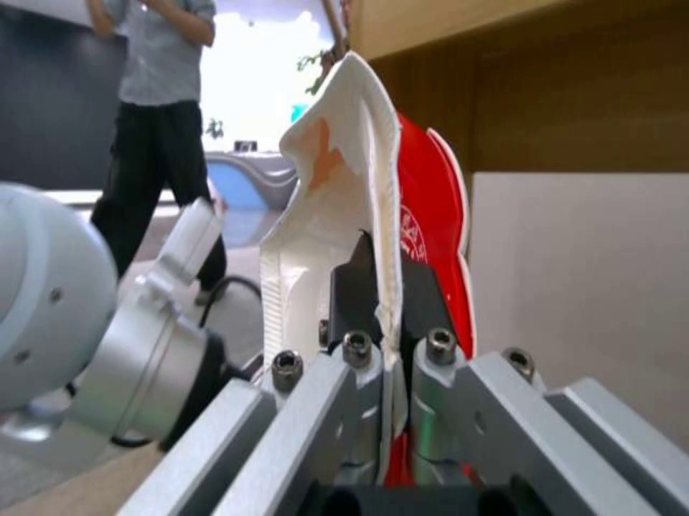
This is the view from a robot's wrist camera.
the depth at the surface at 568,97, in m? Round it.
The surface at 568,97 sits about 0.61 metres away.
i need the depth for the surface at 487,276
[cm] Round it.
102 centimetres.
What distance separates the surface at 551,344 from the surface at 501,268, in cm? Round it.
About 20 centimetres apart.
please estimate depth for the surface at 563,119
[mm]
The depth is 613 millimetres.
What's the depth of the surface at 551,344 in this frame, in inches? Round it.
36 inches from the camera.
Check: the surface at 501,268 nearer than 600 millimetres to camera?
no
